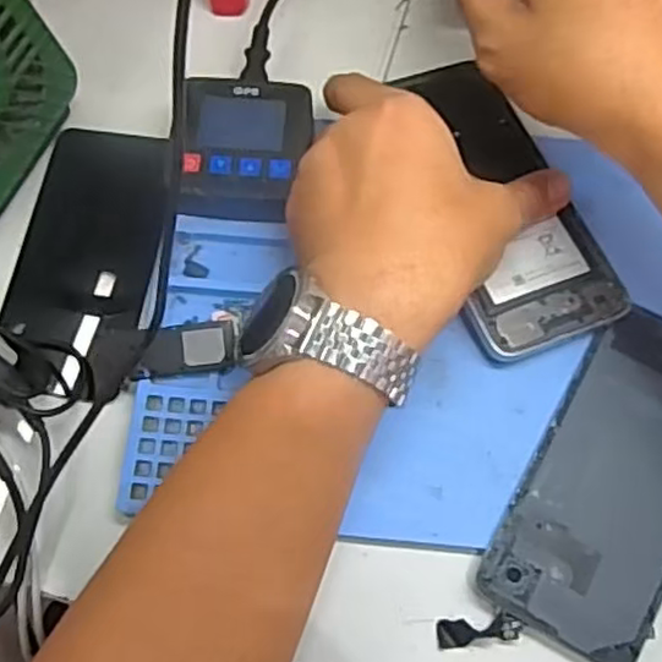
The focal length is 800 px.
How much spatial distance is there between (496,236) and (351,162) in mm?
69

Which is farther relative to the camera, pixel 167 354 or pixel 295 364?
pixel 167 354

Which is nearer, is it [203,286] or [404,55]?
[203,286]

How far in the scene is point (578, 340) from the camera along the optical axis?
1.280 ft

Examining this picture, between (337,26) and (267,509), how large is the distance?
0.305 m

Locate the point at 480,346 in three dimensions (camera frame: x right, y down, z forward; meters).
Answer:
(0.071, 0.008, 0.385)

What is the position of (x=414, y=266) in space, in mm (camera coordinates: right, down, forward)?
(32, -25, 306)

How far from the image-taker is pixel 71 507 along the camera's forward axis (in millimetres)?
367

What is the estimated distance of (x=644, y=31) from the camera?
1.009ft

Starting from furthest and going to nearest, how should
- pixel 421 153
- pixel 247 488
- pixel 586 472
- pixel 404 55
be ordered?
pixel 404 55 → pixel 586 472 → pixel 421 153 → pixel 247 488

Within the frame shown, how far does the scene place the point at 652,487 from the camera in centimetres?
36.4

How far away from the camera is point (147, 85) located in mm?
466

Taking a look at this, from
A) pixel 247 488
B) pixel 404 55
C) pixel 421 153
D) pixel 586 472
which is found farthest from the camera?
pixel 404 55

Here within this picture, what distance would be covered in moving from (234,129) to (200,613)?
0.234 metres

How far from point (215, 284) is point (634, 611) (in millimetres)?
241

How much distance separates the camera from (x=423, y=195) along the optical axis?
0.320 meters

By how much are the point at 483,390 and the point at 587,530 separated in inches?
3.04

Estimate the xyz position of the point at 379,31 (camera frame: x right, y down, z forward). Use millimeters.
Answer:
(28, -175, 473)

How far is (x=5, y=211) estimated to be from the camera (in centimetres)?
42.0

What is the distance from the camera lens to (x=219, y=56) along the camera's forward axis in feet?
1.555

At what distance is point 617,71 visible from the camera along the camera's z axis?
30.8 centimetres

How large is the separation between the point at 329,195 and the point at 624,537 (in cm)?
19.8

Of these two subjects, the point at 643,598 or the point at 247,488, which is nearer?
the point at 247,488
